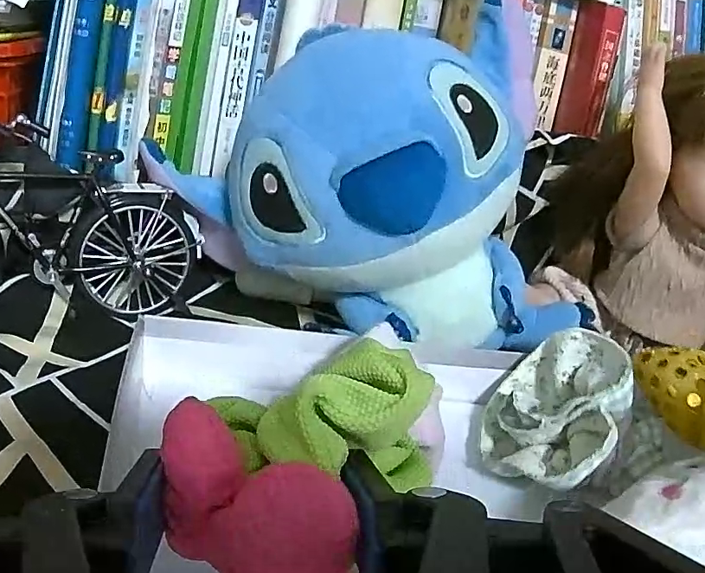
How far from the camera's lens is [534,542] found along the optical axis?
9.0cm

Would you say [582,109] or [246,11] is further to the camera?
[582,109]

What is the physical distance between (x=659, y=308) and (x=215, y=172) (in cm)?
29.1

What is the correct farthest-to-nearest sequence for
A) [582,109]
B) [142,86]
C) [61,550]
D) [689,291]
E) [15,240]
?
1. [582,109]
2. [689,291]
3. [142,86]
4. [15,240]
5. [61,550]

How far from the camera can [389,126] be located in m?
0.266

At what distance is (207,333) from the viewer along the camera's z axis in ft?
0.939

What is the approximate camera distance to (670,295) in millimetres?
377

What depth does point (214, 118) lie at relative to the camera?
37.3cm

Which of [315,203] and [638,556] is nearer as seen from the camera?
[638,556]

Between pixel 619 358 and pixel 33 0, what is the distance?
1.134 feet

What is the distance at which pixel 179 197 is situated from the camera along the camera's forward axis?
33.9 cm

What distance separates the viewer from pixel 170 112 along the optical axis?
1.191 feet

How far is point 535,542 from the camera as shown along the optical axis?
0.296 feet

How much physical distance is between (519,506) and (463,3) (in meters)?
0.309

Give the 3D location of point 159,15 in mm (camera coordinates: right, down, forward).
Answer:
(-105, -155, 332)

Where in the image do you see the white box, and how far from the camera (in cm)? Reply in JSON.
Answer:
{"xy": [176, 370], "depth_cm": 28.4}

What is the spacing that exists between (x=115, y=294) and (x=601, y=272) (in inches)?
11.98

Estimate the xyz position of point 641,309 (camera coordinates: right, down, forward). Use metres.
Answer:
(0.186, 0.013, 0.385)

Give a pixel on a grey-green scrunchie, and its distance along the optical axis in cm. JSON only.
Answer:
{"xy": [557, 422], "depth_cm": 25.4}
